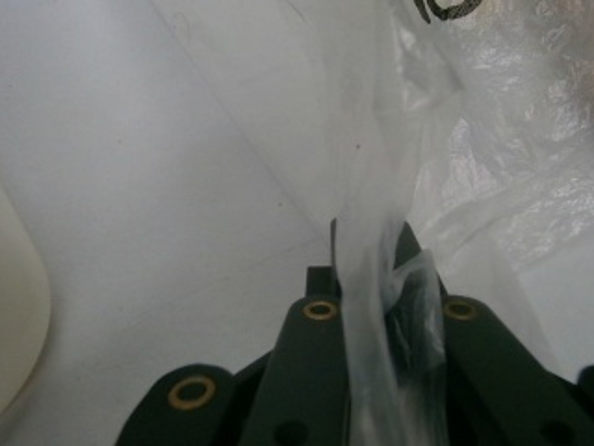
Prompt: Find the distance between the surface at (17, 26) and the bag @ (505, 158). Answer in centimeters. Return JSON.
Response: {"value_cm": 19.1}

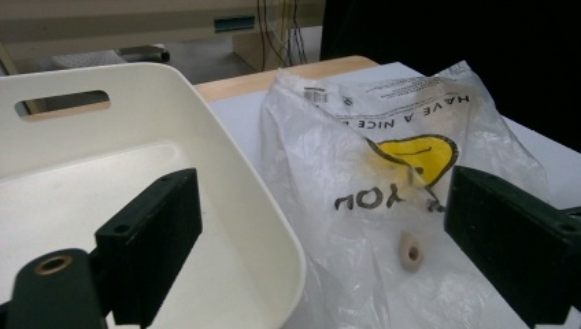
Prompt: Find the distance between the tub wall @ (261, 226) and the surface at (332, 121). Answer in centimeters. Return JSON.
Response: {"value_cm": 23.1}

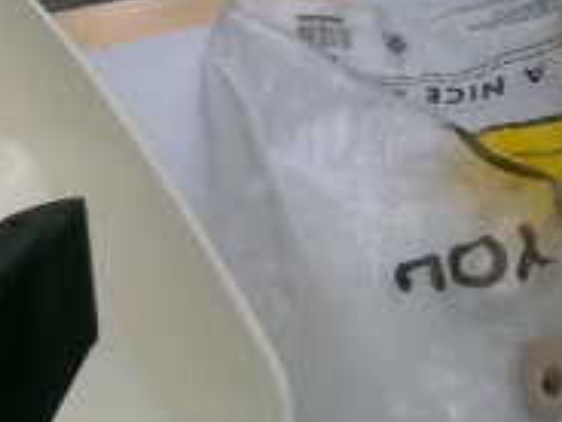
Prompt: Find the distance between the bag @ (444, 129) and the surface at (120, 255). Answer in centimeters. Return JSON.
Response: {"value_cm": 20.3}

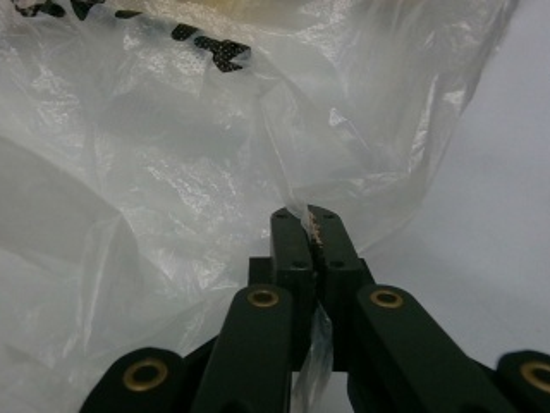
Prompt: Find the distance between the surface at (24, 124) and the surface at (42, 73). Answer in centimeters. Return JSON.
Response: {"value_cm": 3.1}

